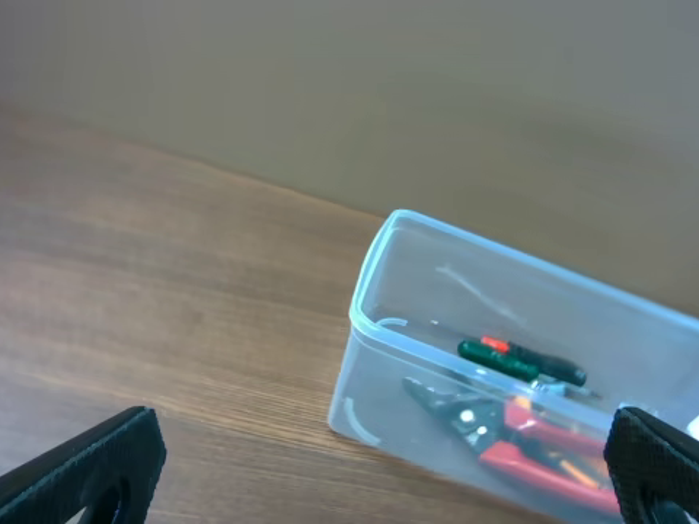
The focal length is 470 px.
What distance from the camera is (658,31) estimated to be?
0.495 m

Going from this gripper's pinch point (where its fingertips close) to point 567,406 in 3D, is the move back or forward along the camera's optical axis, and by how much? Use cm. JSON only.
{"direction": "forward", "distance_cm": 16.2}

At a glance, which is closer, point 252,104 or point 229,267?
point 229,267

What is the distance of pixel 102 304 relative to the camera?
353 millimetres

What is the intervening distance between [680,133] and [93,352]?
25.76 inches

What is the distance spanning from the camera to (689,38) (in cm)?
49.6

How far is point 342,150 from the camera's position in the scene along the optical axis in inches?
23.39

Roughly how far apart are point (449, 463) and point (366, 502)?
0.061 m

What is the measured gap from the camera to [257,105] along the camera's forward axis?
0.576 metres

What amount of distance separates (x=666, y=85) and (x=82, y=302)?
633 millimetres

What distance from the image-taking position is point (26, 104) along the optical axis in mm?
598

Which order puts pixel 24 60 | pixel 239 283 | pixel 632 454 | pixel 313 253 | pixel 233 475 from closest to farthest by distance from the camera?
pixel 632 454
pixel 233 475
pixel 239 283
pixel 313 253
pixel 24 60

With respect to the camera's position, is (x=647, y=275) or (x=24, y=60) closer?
(x=24, y=60)

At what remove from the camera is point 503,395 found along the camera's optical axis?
0.838 ft

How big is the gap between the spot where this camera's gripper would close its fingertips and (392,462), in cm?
22.8

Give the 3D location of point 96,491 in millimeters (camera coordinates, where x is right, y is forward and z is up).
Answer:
(-40, 79, -37)

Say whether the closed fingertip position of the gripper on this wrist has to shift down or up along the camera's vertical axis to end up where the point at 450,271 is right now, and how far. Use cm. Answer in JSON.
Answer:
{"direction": "up", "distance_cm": 2.6}

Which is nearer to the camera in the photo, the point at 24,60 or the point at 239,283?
the point at 239,283

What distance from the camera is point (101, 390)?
29.1 cm

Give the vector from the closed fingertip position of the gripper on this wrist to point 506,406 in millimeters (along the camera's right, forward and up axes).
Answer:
(82, 167, -48)

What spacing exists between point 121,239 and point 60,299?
0.307 feet

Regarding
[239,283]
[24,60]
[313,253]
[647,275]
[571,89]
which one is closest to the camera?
[239,283]

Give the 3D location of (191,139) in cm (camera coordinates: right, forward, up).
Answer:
(-19.4, 60.4, 15.3)

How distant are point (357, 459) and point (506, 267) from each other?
20.2 cm

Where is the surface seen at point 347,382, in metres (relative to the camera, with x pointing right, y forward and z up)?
(-0.001, 0.279, -0.071)

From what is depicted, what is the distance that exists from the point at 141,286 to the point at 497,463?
0.292m

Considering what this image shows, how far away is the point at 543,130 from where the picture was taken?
1.839 feet
